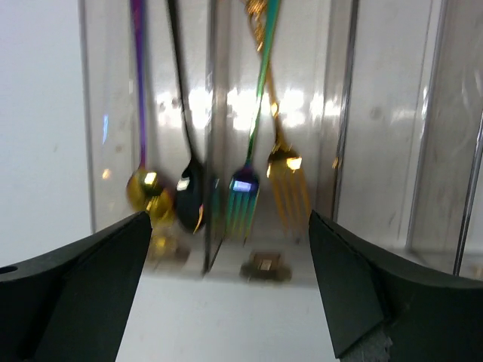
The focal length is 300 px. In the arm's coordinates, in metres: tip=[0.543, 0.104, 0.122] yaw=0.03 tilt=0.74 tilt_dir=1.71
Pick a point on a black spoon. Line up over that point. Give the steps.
Black spoon: pixel (189, 207)
Where the gripper would land: (244, 190)
Error right in the picture ~ -0.044 m
Error up in the picture ~ -0.016 m
Picture right, in the arm's axes = (cos(yaw), sin(yaw)) = (cos(0.03), sin(0.03)) = (1.000, 0.030)
Picture up, in the arm's axes = (-sin(yaw), cos(yaw)) = (-0.030, 1.000)
Move = error right * picture right + error up * picture up = -0.044 * (1.000, 0.030) + (-0.016) * (-0.030, 1.000) = (-0.044, -0.017) m
Target = tip + move = (0.543, 0.104) + (-0.044, -0.017) = (0.499, 0.087) m
Distance to move = sqrt((-0.044)**2 + (-0.017)**2) = 0.047 m
Lined up before moving (within 0.02 m)? 0.047 >= 0.02, so no
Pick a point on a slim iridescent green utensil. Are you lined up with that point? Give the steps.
Slim iridescent green utensil: pixel (245, 180)
Where the gripper would land: (244, 190)
Error right in the picture ~ 0.000 m
Error up in the picture ~ 0.007 m
Picture right, in the arm's axes = (cos(yaw), sin(yaw)) = (cos(0.03), sin(0.03)) = (1.000, 0.030)
Picture up, in the arm's axes = (-sin(yaw), cos(yaw)) = (-0.030, 1.000)
Move = error right * picture right + error up * picture up = 0.000 * (1.000, 0.030) + 0.007 * (-0.030, 1.000) = (0.000, 0.007) m
Target = tip + move = (0.543, 0.104) + (0.000, 0.007) = (0.543, 0.111) m
Distance to move = sqrt(0.000**2 + 0.007**2) = 0.007 m
Lined up (within 0.02 m)? 0.007 < 0.02, so yes
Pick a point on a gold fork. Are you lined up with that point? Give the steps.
Gold fork: pixel (285, 175)
Where the gripper would land: (244, 190)
Error right in the picture ~ 0.032 m
Error up in the picture ~ 0.011 m
Picture right, in the arm's axes = (cos(yaw), sin(yaw)) = (cos(0.03), sin(0.03)) = (1.000, 0.030)
Picture up, in the arm's axes = (-sin(yaw), cos(yaw)) = (-0.030, 1.000)
Move = error right * picture right + error up * picture up = 0.032 * (1.000, 0.030) + 0.011 * (-0.030, 1.000) = (0.032, 0.012) m
Target = tip + move = (0.543, 0.104) + (0.032, 0.012) = (0.575, 0.116) m
Distance to move = sqrt(0.032**2 + 0.012**2) = 0.034 m
Lined up (within 0.02 m)? 0.034 >= 0.02, so no
